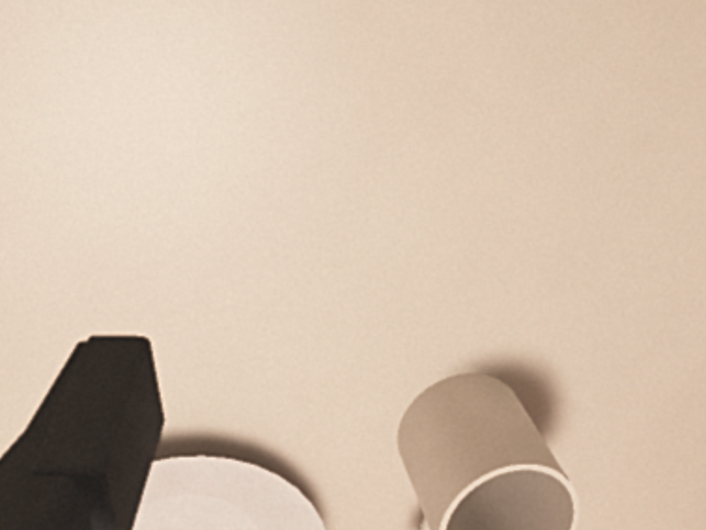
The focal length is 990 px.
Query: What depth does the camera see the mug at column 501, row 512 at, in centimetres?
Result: 54
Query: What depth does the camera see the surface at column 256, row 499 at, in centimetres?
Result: 53
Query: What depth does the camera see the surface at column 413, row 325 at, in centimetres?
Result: 52
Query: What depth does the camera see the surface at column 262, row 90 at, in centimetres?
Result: 45
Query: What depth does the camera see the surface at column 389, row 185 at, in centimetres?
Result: 48
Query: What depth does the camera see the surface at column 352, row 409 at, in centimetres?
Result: 53
